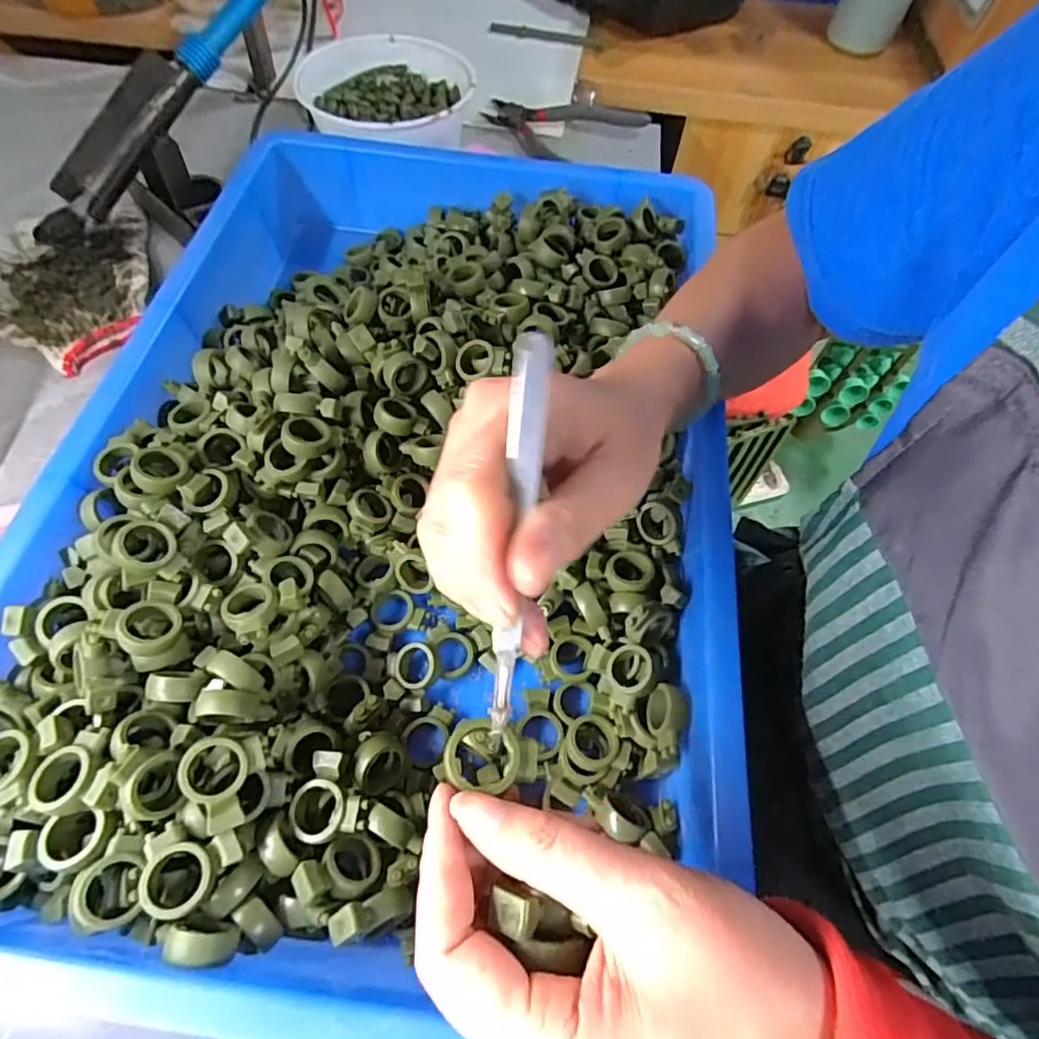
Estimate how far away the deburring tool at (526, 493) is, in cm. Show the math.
Edge pixels: (536, 332), (503, 731)
Physical size across the view: about 12.9 cm
Apparent size = sqrt((536 - 503)^2 + (731 - 332)^2) = 400 px
Focal length: about 580 px
Distance from the camera = focal length * physical size / apparent size = 580 * 12.9 / 400 = 18.7 cm
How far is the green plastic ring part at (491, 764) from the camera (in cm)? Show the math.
Edge pixels: (433, 769), (537, 768)
Physical size across the view: about 3.7 cm
Apparent size = sqrt((537 - 433)^2 + (769 - 768)^2) = 104 px
Distance from the camera = focal length * physical size / apparent size = 580 * 3.7 / 104 = 20.6 cm
